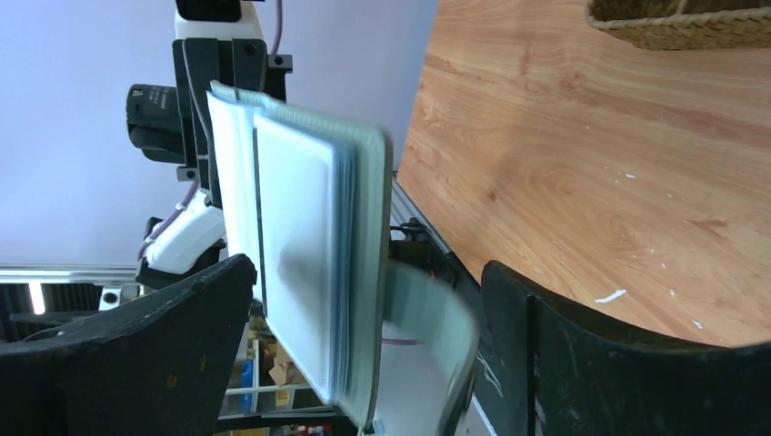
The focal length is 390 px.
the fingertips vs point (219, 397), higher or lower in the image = higher
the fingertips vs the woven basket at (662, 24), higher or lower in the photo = lower
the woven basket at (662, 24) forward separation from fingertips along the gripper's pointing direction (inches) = 7.0
